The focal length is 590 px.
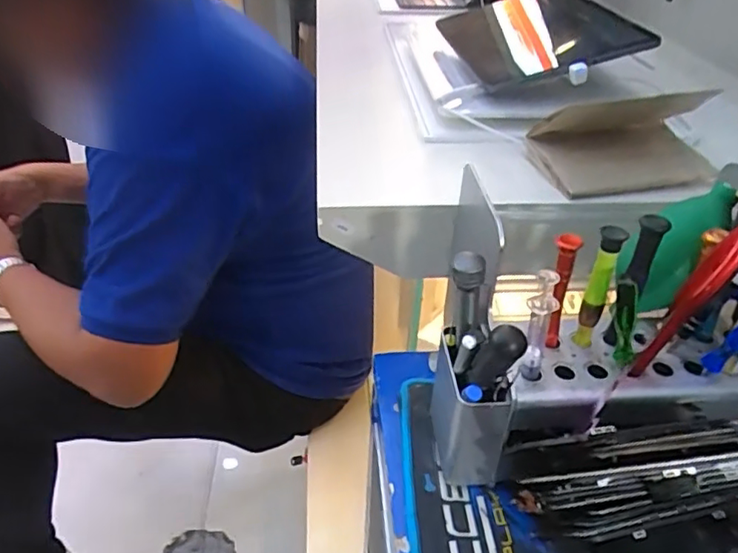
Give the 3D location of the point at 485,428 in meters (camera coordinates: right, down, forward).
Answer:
(0.070, 0.091, 0.350)

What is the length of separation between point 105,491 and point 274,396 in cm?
70.8

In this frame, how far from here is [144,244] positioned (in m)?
0.689

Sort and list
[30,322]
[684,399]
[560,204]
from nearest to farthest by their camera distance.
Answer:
[684,399], [560,204], [30,322]

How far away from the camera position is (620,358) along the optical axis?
1.177 feet

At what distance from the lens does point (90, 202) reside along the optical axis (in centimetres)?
71.5

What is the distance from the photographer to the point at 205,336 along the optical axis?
860 millimetres

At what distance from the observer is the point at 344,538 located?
3.243 feet

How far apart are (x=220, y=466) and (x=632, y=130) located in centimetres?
116.9

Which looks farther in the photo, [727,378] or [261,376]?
[261,376]

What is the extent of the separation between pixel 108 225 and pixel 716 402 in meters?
0.637

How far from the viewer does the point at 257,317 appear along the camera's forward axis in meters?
0.870

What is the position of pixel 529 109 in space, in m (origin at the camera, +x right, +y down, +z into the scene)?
(0.161, -0.168, 0.593)

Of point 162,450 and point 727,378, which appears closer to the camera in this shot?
point 727,378

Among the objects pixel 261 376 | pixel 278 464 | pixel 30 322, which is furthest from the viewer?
pixel 278 464

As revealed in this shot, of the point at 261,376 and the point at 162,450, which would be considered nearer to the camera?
the point at 261,376

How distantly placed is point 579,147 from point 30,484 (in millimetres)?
864

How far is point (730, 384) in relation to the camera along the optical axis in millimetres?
356

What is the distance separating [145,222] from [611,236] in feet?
1.760

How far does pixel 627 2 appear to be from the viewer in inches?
42.47

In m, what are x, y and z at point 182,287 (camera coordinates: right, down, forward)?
(-0.229, 0.013, 0.718)

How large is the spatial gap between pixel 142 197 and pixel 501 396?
520 mm

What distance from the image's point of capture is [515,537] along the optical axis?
0.365 meters
